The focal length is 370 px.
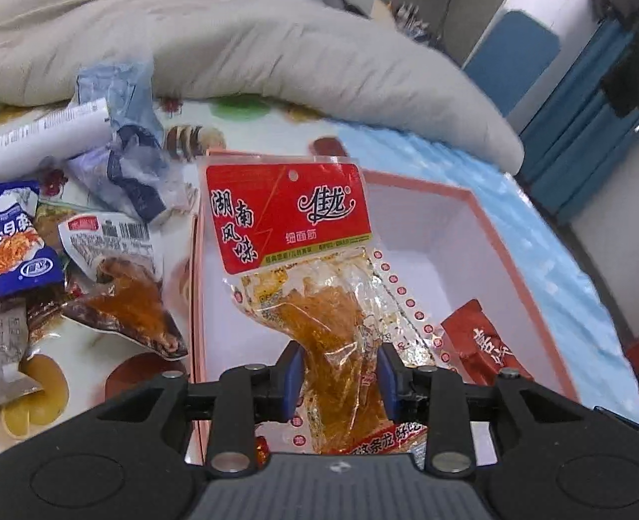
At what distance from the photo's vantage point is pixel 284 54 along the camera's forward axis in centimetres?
54.8

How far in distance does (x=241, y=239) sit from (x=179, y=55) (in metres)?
0.466

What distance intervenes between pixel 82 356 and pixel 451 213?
42.7 cm

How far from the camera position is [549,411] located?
7.6cm

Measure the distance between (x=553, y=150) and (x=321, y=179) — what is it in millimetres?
2272

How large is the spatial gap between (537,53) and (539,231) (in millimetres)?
1057

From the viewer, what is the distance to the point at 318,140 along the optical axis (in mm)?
582

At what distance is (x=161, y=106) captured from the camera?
51.5cm

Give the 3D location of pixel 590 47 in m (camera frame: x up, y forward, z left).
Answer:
(1.222, 1.454, -1.513)

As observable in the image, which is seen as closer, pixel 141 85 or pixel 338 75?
pixel 141 85

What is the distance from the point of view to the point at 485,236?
0.392 meters

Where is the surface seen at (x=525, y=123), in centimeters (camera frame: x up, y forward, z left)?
(85.7, 197.0, -126.6)

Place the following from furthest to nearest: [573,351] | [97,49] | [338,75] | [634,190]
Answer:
[634,190] > [338,75] > [573,351] > [97,49]

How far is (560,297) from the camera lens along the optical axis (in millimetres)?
550

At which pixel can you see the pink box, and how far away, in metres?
(451, 254), 0.448 metres

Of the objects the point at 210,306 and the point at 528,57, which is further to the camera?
the point at 528,57

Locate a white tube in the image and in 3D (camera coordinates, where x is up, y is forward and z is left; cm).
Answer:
(33,140), at (13.3, 31.4, 32.5)

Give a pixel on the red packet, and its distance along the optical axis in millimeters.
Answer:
(485, 345), 232 millimeters

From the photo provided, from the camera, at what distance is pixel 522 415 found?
0.235 feet

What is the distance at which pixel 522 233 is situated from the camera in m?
0.620
